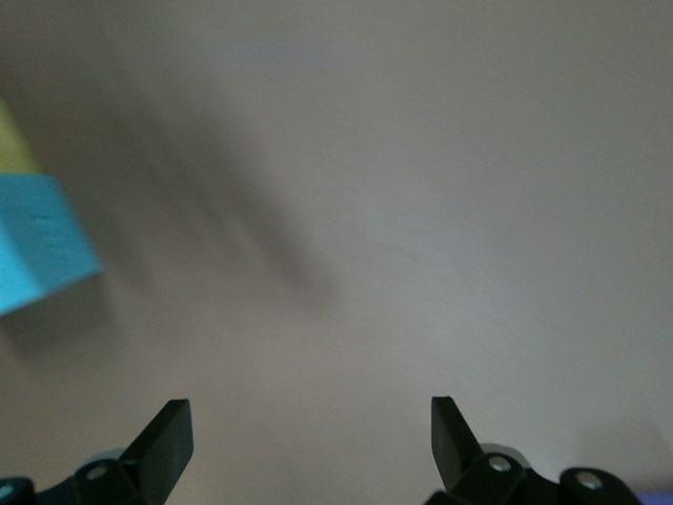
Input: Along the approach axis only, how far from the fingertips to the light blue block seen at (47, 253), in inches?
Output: 1.6 in
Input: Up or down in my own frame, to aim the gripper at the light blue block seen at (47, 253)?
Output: up
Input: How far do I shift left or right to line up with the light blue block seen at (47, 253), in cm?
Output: 13.1 cm left
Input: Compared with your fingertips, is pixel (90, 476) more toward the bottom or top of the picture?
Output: bottom
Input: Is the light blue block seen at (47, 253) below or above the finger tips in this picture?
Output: above
